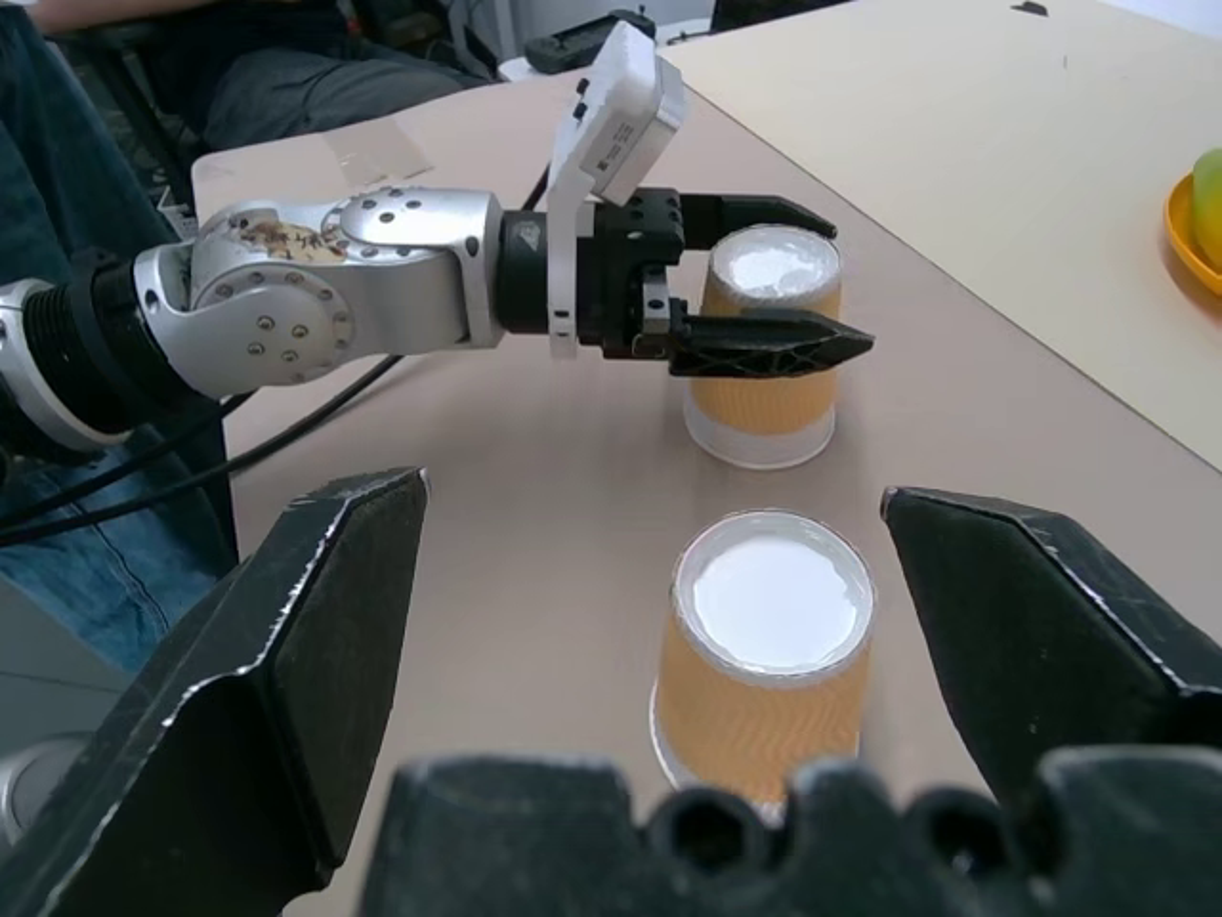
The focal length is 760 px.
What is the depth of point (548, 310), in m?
0.288
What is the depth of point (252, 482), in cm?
35.0
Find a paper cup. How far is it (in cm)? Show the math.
Location: (766, 644)
Edges: (666, 642), (865, 678)
Apparent span = sqrt((865 - 666)^2 + (678 - 642)^2) = 202 px
Physical span: about 5.4 cm
Depth = focal length * physical span / apparent span = 760 * 5.4 / 202 = 20.3 cm
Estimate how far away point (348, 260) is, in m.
0.265
